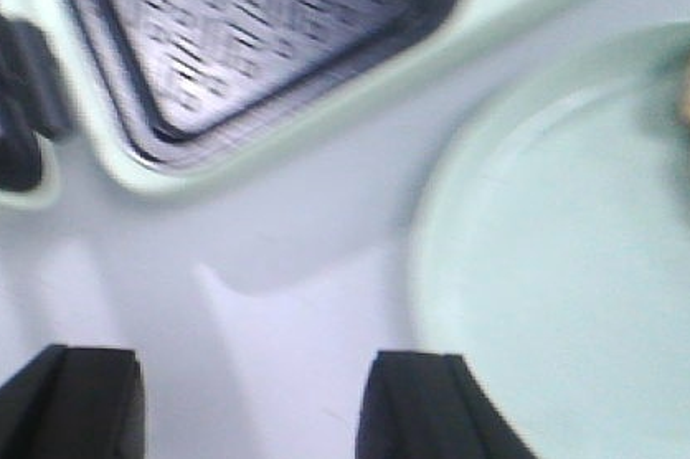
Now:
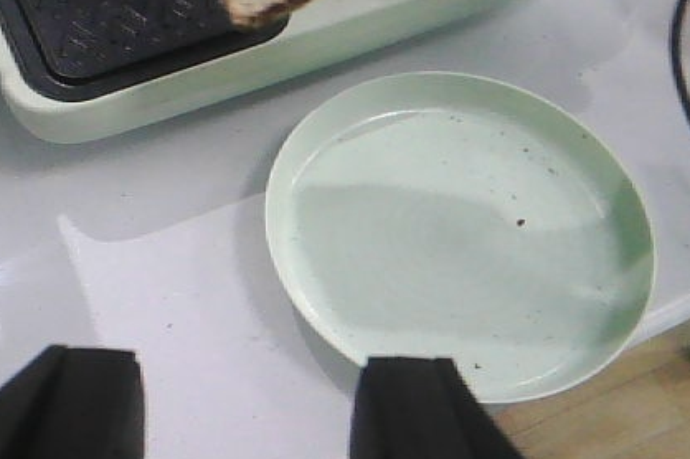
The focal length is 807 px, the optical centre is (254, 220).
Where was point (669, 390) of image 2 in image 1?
out of view
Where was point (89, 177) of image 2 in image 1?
[234, 212]
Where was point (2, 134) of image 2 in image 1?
hidden
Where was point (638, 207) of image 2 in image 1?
out of view
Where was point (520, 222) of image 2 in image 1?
out of view
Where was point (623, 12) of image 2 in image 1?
out of view
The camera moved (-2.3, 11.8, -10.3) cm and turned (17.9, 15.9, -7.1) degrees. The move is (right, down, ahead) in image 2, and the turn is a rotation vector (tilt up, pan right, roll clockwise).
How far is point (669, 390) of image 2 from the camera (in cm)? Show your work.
In image 1: out of view, so can't triangulate
Estimated depth ≈ 122.1 cm
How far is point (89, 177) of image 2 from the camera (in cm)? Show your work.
In image 1: (234, 212)
Lens distortion: small
Without the rotation = (234, 212) rotated by (-17.9, -15.9, 7.1) degrees = (-21, 461)
Shift in y = 461 − 177 = 284 px
Pixels from centre = 461 − 220 = 241 px
Depth = (focal length × move down − pixels from centre × move ahead) ÷ shift = (807 × 11.8 − 241 × (-10.3)) ÷ 284 = (9522.6 − (-2482.3)) ÷ 284 = 12004.9 ÷ 284 = 42.3 cm
